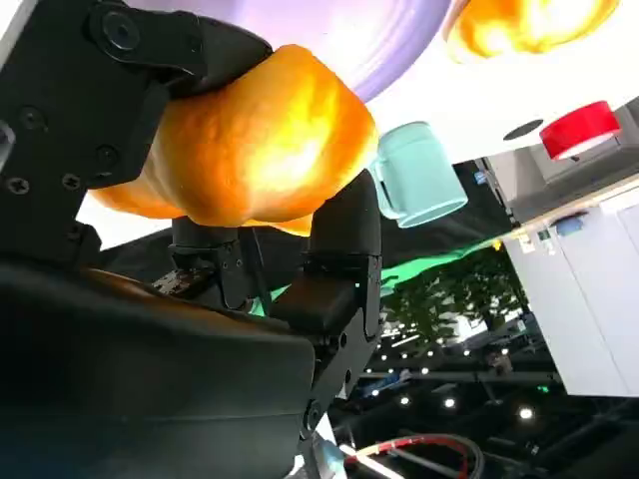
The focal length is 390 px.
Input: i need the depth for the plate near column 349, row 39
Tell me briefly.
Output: The plate near column 349, row 39 sits 9.4 in from the camera.
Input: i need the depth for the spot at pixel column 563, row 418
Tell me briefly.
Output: The spot at pixel column 563, row 418 sits 162.1 in from the camera.
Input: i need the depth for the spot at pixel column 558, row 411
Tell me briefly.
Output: The spot at pixel column 558, row 411 sits 167.4 in from the camera.
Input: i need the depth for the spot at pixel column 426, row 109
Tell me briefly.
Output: The spot at pixel column 426, row 109 sits 15.3 in from the camera.
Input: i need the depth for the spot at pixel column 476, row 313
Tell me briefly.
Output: The spot at pixel column 476, row 313 sits 165.8 in from the camera.
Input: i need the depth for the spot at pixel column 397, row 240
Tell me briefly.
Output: The spot at pixel column 397, row 240 sits 39.5 in from the camera.
